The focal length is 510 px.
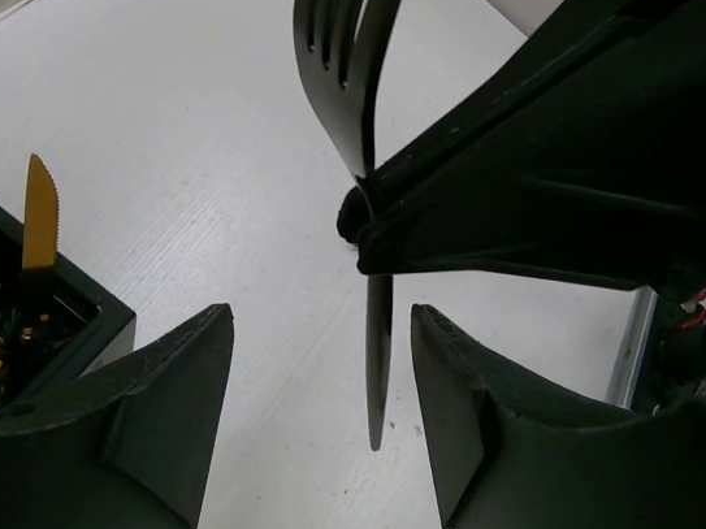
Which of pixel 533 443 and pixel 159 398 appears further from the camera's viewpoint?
pixel 159 398

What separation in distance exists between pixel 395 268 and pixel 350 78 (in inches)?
1.71

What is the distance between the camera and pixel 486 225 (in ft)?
0.359

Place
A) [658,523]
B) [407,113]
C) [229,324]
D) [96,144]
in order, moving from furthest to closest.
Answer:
[407,113], [96,144], [229,324], [658,523]

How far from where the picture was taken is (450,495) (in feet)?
0.320

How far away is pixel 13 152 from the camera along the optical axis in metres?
0.399

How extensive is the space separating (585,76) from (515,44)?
0.684 meters

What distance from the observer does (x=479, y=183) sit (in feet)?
0.329

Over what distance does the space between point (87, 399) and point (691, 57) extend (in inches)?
4.55

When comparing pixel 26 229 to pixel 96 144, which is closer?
pixel 26 229

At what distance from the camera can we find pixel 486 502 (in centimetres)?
7.5

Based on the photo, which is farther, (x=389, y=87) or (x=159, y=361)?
(x=389, y=87)

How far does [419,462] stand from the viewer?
17.96 inches

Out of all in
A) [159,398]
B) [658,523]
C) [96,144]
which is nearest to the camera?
[658,523]

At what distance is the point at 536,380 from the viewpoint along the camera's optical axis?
0.089m

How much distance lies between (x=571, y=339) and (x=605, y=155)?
51.9 cm

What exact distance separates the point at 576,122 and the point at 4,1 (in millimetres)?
527

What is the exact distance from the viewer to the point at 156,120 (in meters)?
0.456

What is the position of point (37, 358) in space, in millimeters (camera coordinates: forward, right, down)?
(284, -181, 54)

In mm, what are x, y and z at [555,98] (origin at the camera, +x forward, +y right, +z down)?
(96, 38, -31)

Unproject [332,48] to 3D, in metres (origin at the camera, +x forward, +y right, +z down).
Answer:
(0.079, -0.003, -0.034)

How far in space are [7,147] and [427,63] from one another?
45.5cm

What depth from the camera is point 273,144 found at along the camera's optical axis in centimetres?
49.6
